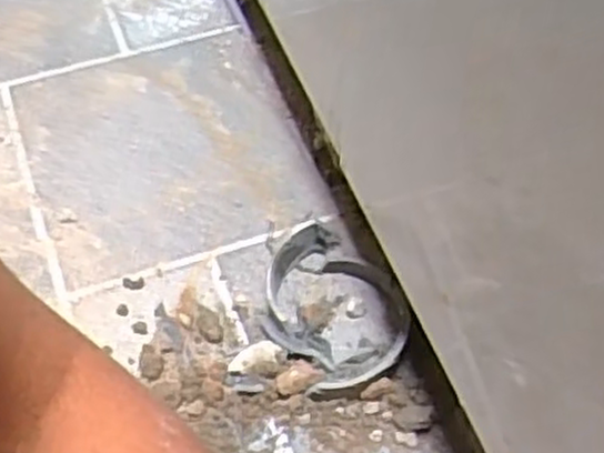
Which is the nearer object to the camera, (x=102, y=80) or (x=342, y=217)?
(x=342, y=217)

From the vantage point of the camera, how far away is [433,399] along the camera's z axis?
1.660 ft

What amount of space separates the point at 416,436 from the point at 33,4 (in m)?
0.476

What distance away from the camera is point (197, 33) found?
705 mm

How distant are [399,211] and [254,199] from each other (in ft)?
0.329

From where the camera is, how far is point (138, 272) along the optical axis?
56.1cm

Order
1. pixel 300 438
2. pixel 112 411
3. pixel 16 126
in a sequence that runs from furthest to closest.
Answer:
1. pixel 16 126
2. pixel 300 438
3. pixel 112 411

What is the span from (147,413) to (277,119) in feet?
1.434

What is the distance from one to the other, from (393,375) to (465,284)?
87mm

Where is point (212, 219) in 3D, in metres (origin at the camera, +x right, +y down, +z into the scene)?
(-0.061, -0.005, 0.587)

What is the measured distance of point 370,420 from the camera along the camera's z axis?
0.503 m

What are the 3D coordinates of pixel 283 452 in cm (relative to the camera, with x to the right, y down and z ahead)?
(-1.1, 13.0, 49.4)

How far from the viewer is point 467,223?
1.935 feet

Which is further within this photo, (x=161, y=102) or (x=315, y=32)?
(x=315, y=32)

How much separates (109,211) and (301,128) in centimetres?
15.7

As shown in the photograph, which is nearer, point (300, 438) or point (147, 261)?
point (300, 438)

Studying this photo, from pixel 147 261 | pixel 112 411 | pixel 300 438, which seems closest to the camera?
pixel 112 411

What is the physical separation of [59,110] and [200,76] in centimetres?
11.2

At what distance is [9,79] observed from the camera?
0.655m

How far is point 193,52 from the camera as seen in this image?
27.07 inches

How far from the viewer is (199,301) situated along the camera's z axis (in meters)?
0.545

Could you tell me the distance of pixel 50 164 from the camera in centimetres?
61.2

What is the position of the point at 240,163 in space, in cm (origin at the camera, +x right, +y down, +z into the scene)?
(-4.4, -4.5, 61.6)
